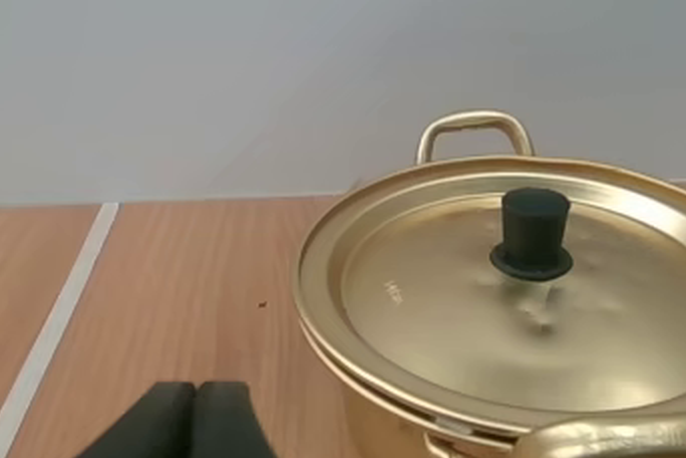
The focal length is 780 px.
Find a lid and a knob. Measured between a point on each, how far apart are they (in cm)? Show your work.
Lid: pixel (512, 296), depth ≈ 26.0 cm
Knob: pixel (530, 252), depth ≈ 26.6 cm
Difference across the image ≈ 1.6 cm
Depth difference = 26.6 − 26.0 = 0.6 cm
Total distance = √(difference across the image² + depth difference²) = √(1.6² + 0.6²) = 1.7 cm
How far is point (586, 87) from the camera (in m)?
0.448
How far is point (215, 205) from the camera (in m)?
0.493
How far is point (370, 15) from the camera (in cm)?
43.2
